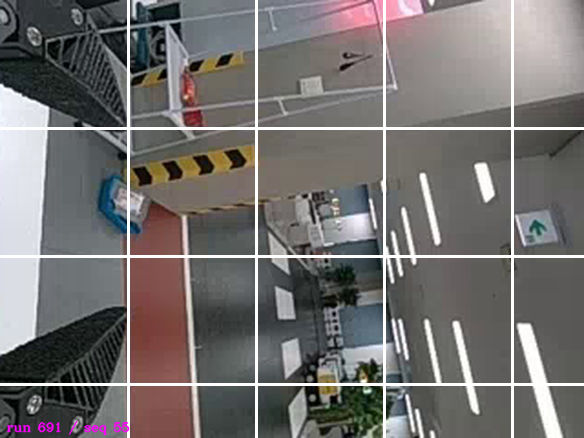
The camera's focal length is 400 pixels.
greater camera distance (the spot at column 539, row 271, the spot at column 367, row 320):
the spot at column 367, row 320
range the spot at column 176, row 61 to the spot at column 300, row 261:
30.5 feet
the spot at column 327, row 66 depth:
7.4 feet
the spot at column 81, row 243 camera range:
6.0 feet
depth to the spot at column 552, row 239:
8.9 feet
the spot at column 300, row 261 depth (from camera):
36.5 feet
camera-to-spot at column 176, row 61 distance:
6.9 feet
